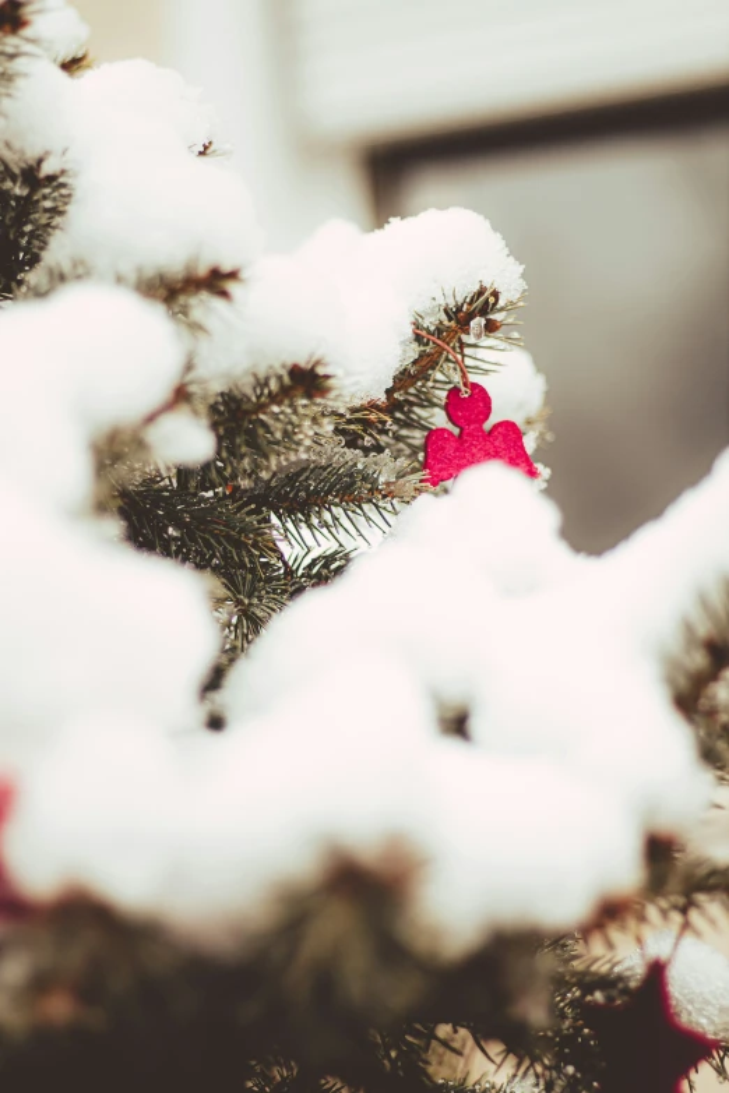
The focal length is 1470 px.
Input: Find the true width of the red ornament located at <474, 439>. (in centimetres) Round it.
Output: 5 cm wide.
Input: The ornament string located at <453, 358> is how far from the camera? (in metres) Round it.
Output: 0.75 m from the camera.
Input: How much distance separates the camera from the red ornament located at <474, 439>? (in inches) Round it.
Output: 29 in from the camera.
